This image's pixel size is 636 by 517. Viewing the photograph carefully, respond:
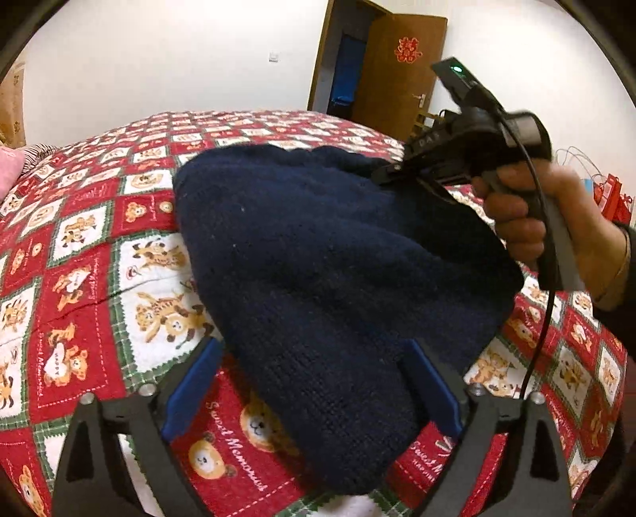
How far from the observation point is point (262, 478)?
0.084 meters

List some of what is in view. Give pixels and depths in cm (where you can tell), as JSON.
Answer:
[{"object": "red patchwork bedspread", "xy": [80, 239]}, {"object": "navy knitted sweater", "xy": [338, 259], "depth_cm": 13.0}, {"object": "brown door", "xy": [398, 72], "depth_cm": 177.3}]

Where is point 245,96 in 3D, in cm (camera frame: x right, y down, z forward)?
(-54.6, -147.1, 160.5)

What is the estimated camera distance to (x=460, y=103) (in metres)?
0.131

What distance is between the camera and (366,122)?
236.4cm

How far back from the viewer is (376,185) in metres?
0.224

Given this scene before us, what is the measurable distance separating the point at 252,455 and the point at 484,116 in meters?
0.239

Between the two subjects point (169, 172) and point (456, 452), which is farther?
point (169, 172)

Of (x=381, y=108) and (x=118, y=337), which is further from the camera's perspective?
(x=381, y=108)

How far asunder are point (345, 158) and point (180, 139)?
1.526ft

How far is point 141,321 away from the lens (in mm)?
134

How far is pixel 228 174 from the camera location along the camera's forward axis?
6.58 inches

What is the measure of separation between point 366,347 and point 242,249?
3.11 inches

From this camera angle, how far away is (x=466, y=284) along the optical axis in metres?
0.143

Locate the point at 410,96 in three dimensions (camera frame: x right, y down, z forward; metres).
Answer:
(0.994, -1.751, 1.802)

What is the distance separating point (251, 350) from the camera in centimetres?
10.2

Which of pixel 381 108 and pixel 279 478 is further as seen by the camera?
pixel 381 108

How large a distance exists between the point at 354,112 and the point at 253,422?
10.331 feet
